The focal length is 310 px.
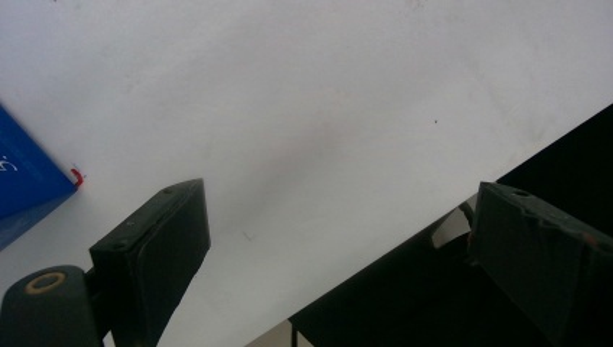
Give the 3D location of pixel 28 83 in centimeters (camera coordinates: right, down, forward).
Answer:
(-14.9, -4.8, 16.6)

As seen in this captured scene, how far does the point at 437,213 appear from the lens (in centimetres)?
19.8

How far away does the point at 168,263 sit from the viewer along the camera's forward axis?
7.5 centimetres

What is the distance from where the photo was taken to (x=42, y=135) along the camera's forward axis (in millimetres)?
172

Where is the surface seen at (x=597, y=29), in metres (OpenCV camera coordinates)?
(0.169, -0.084, 0.182)

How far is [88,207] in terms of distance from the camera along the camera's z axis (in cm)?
18.1

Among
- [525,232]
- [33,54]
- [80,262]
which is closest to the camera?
[525,232]

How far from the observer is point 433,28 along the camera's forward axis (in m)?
0.175

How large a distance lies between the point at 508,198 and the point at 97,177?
0.198 m

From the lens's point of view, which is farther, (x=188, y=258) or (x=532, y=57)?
(x=532, y=57)

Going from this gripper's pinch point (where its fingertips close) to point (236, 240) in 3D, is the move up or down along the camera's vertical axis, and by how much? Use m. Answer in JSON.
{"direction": "down", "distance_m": 0.033}

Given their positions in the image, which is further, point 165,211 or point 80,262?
point 80,262

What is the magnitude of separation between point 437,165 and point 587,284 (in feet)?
0.451

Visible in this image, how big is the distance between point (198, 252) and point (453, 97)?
163 mm

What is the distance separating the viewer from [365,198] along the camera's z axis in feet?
0.630

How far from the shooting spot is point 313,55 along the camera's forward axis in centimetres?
17.3

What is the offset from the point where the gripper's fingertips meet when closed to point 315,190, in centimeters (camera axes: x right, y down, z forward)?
(-0.4, 0.2, 7.5)

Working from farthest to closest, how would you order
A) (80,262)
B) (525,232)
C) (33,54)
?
1. (80,262)
2. (33,54)
3. (525,232)

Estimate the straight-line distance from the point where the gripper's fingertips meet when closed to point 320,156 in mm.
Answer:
74

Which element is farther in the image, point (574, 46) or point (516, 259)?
point (574, 46)

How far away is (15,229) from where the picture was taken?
15.4 cm

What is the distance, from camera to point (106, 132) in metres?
0.174

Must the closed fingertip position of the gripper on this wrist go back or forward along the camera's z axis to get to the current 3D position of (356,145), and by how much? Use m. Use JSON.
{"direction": "forward", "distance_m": 0.071}

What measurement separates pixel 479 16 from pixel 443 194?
0.104 m

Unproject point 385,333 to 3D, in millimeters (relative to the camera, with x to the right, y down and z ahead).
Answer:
(82, 166, 325)

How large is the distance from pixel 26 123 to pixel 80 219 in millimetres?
59

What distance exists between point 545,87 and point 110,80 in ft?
0.820
